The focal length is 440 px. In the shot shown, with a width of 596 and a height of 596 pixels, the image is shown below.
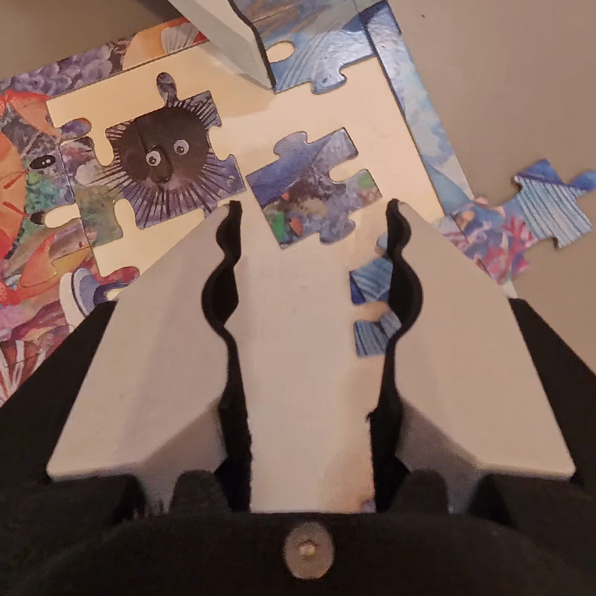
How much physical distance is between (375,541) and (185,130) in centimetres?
17.2

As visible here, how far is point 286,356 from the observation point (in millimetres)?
178

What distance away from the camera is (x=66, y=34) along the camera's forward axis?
18.5 cm

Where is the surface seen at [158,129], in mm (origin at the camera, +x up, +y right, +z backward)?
(73, -59, -182)

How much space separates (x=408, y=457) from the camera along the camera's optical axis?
7.9 centimetres

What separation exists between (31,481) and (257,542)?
3.3 cm

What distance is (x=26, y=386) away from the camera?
0.250ft

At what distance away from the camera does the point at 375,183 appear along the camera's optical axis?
0.176m

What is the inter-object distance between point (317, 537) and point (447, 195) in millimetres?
151

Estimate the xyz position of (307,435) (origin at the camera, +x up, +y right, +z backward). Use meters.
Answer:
(-0.052, 0.004, -0.177)

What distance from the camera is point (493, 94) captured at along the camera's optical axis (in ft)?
0.569

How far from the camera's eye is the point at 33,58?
18.6 cm

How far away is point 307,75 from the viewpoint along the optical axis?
178mm

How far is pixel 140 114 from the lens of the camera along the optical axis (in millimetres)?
183

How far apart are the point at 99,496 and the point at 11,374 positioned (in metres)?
0.151

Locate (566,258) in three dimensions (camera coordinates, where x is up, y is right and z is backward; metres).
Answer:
(0.017, 0.109, -0.172)

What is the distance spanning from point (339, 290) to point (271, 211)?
0.043 metres
